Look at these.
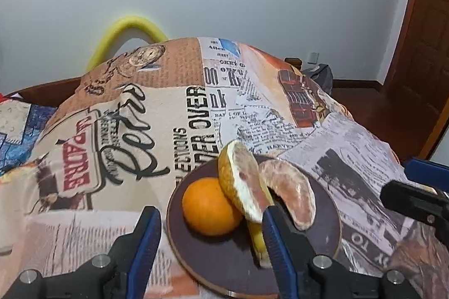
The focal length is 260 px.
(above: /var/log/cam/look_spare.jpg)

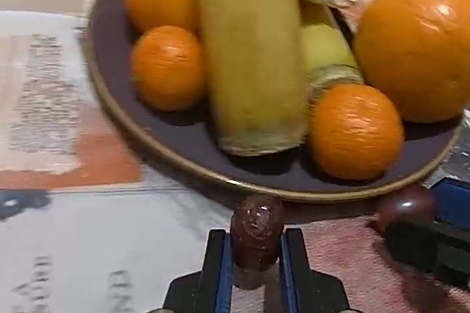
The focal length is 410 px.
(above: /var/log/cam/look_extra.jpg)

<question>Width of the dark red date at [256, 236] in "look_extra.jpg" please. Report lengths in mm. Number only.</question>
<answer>14</answer>
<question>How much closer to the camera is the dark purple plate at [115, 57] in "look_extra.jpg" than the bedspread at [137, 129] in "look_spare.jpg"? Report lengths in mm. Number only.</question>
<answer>271</answer>
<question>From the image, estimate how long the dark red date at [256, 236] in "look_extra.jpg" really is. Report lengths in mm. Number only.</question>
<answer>22</answer>
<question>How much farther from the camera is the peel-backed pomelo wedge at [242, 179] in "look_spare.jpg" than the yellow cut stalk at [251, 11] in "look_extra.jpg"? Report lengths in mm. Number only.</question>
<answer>112</answer>
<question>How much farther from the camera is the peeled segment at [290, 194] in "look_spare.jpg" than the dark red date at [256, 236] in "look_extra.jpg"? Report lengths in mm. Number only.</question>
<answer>179</answer>
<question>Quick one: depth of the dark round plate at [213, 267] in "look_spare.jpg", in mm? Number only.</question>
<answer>230</answer>
